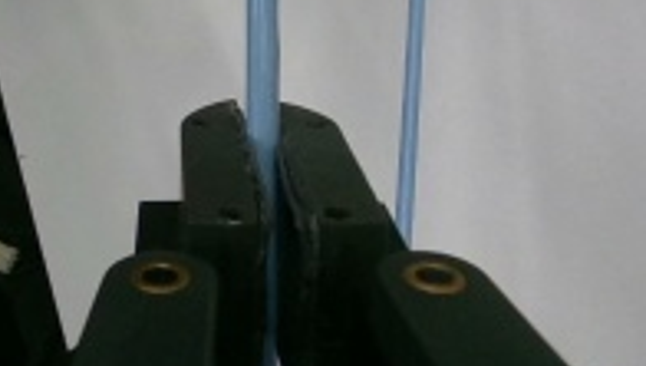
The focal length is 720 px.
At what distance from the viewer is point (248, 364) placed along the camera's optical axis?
0.255 feet

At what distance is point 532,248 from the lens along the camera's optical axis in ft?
0.743

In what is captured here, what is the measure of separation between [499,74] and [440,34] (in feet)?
0.078

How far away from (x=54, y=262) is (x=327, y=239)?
185 millimetres

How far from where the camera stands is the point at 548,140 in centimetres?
23.7

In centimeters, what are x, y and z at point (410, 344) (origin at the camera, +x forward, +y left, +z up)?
(6.6, -0.7, -1.4)

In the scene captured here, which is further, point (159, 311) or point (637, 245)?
point (637, 245)

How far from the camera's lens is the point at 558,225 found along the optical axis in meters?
0.228

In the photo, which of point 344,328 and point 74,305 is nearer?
point 344,328

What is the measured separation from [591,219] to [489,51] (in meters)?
0.062

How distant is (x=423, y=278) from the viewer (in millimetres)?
75

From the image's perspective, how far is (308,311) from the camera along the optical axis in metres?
0.078

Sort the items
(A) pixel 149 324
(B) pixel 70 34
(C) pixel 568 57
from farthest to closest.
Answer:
(B) pixel 70 34
(C) pixel 568 57
(A) pixel 149 324

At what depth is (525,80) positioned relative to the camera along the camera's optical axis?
244 millimetres

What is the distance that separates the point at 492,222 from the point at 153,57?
0.130 meters

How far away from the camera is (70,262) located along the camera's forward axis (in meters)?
0.235

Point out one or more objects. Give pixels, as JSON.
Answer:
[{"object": "thin hanger wire", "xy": [262, 4]}]

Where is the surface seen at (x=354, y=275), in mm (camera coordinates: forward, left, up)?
(78, -3, -9)
